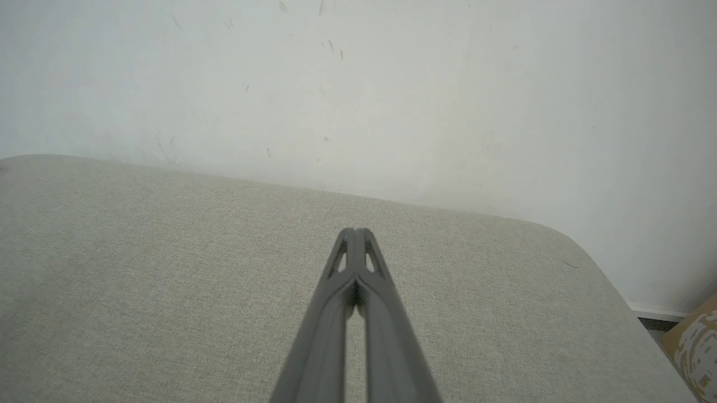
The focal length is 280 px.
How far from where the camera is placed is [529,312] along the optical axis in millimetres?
290

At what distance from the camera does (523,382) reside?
0.742 ft

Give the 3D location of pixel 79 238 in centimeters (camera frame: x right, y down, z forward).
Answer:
(-31.6, 4.3, 30.4)

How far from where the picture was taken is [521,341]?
259 millimetres

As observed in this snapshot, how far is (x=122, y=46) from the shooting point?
0.515 meters

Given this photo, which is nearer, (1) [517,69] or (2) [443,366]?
(2) [443,366]

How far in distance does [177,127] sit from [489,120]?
2.089 ft

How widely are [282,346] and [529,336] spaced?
23.1 centimetres

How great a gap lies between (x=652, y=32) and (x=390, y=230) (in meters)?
0.488

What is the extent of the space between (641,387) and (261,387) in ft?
1.085

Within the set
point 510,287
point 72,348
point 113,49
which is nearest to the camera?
point 72,348

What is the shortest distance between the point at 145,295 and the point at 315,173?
39.9 centimetres

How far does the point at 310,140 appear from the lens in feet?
1.856

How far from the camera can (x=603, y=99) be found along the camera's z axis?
44.3cm

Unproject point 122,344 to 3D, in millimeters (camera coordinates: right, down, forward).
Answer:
(-188, 116, 215)

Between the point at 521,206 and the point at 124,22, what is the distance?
85.2 cm

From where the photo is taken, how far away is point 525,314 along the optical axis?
28.6cm

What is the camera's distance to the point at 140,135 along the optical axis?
626 mm

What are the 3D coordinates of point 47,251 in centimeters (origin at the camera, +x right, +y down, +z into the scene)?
(-33.5, 5.5, 28.4)

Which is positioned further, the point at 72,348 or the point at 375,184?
the point at 375,184

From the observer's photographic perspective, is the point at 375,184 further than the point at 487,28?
Yes

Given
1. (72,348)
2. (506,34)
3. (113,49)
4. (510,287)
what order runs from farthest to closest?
(113,49), (506,34), (510,287), (72,348)

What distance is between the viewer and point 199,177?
1.556ft
